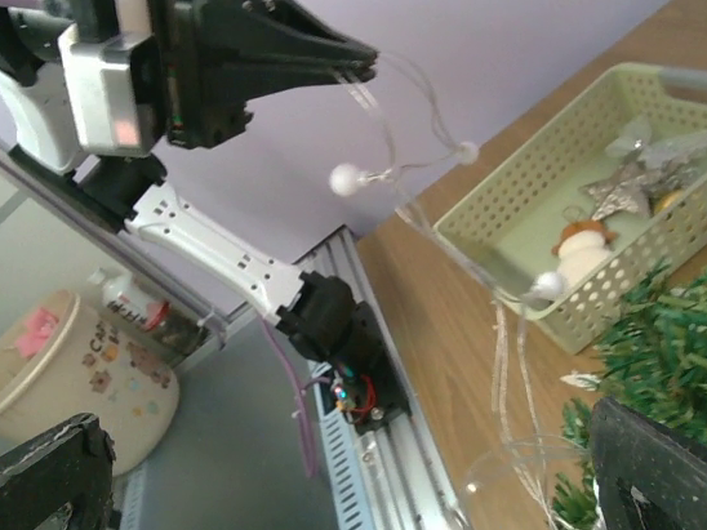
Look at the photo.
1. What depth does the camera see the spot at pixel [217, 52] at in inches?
9.1 in
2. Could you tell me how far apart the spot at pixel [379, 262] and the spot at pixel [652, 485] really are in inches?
27.2 in
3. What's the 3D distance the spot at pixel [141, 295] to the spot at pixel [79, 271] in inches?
4.5 in
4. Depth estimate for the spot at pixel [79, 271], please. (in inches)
34.0 in
